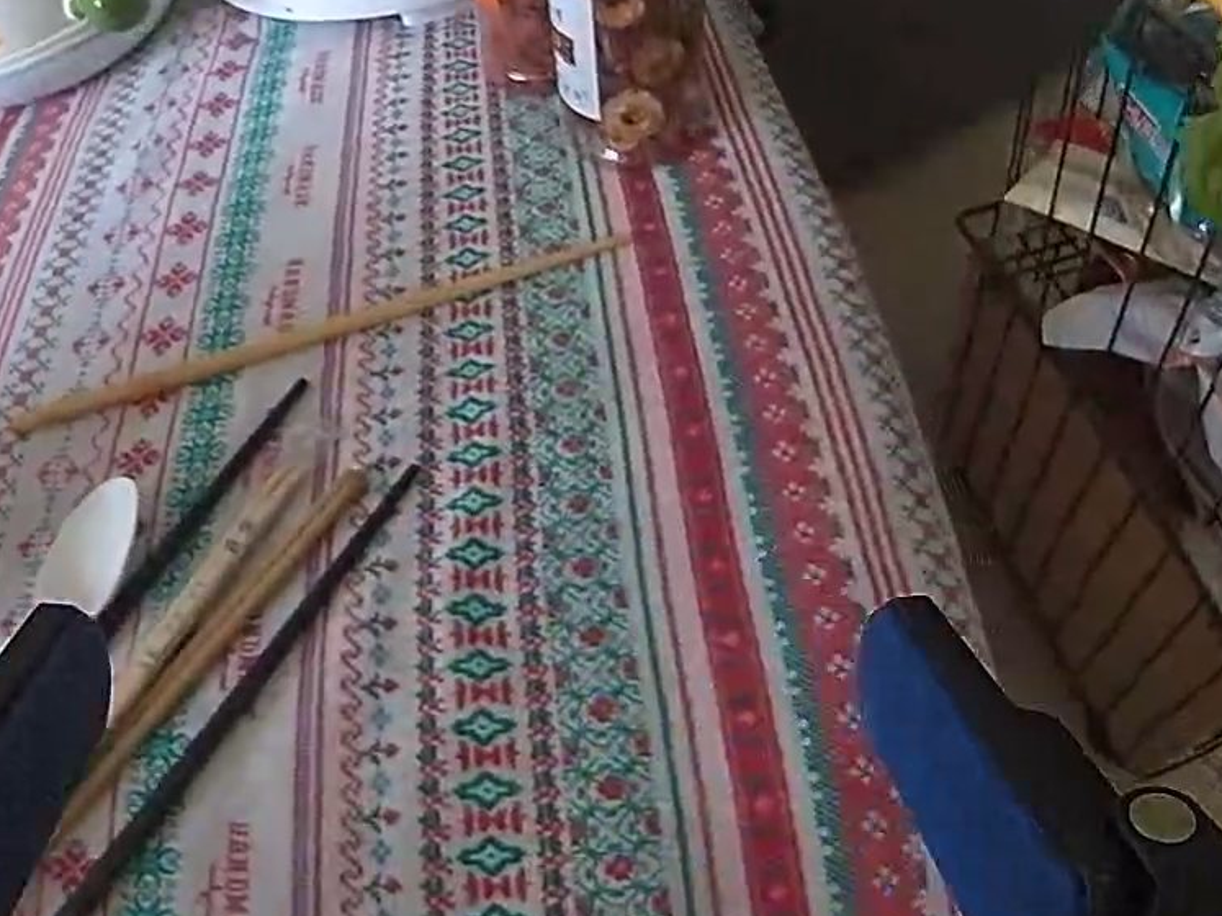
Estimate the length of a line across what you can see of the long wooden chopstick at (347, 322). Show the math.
True span ≈ 23.9 cm
Edges: (9, 427), (622, 237)
Span in pixels = √((622 - 9)² + (427 - 237)²) = 642 px
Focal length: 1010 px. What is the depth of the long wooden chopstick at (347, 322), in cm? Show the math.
Distance from the camera = focal length × true span / span in pixels = 1010 × 23.9 / 642 = 37.6 cm
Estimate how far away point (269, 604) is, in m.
0.288
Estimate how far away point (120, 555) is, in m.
0.287
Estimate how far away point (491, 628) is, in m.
0.275
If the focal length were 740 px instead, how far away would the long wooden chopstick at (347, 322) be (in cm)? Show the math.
Distance from the camera = focal length × true span / span in pixels = 740 × 23.9 / 642 = 27.5 cm
